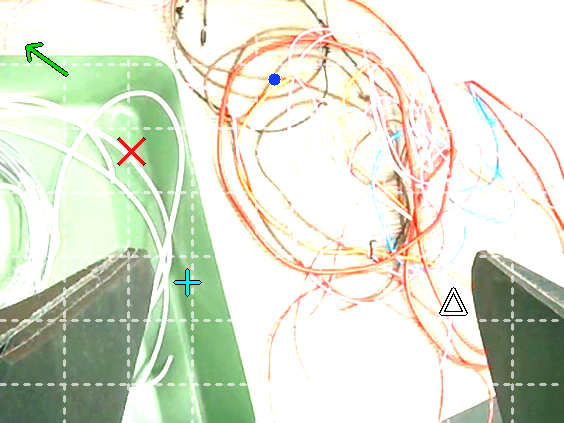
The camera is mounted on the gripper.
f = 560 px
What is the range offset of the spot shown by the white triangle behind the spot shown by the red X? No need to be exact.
by 9 centimeters
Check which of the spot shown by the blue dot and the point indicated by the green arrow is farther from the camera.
The spot shown by the blue dot sits farther back.
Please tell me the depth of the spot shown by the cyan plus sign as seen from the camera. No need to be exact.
29 centimeters, roughly.
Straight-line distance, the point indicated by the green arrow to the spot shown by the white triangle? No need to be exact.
Best guess: 32 centimeters.
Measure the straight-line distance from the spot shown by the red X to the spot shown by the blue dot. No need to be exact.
They're about 11 centimeters apart.
